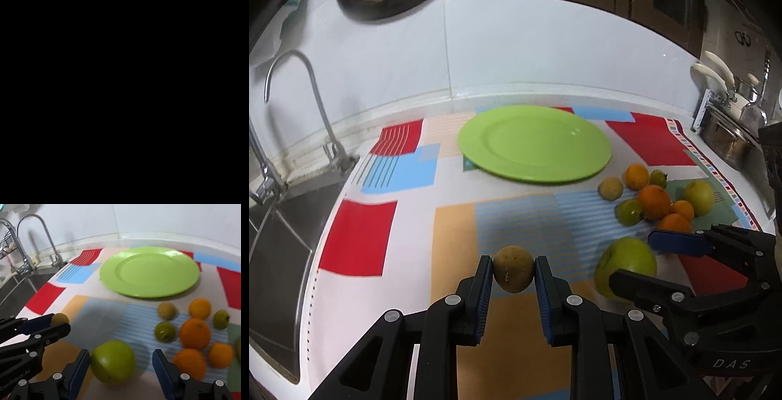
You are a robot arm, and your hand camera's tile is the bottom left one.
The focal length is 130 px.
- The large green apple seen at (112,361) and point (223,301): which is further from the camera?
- Point (223,301)
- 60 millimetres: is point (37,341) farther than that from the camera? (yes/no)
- Yes
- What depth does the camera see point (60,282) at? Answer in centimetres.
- 32.4 centimetres
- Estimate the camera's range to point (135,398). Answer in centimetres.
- 10.8 centimetres
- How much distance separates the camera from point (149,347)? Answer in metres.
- 0.151 metres
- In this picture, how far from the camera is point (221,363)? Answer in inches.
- 3.7 inches
